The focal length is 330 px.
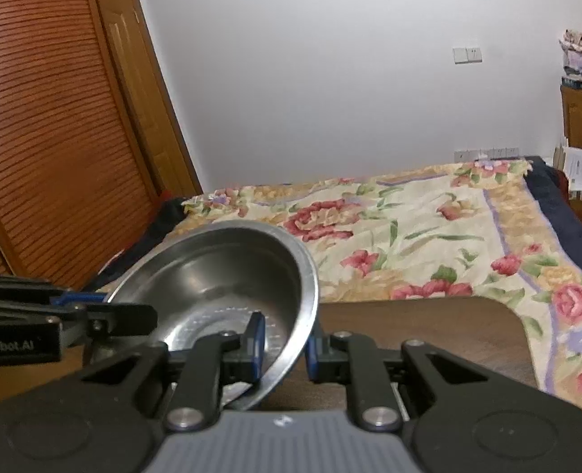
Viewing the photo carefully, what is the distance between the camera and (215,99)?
209.3 centimetres

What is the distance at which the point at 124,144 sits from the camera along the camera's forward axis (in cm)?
121.5

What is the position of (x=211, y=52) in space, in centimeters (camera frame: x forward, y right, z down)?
(192.0, -51.9, -121.9)

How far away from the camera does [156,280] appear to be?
0.635 feet

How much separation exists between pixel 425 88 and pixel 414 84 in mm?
70

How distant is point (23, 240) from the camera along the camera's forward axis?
789 millimetres

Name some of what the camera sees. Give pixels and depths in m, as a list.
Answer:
- dark wooden table (418, 329): 0.234 m
- louvred wardrobe (14, 127): 0.745 m

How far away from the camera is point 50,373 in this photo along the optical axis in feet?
0.96

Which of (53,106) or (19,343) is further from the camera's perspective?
(53,106)

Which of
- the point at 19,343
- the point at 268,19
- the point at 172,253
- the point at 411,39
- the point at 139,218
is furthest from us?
the point at 268,19

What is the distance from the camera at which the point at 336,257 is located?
87.6cm

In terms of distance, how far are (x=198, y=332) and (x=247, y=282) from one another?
44 millimetres

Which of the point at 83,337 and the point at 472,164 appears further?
the point at 472,164

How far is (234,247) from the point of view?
19.2 centimetres

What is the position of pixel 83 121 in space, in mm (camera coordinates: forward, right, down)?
(1020, -775, -434)

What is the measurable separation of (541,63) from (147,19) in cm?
263.3

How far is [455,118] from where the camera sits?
5.530 feet

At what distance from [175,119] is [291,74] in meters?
0.92
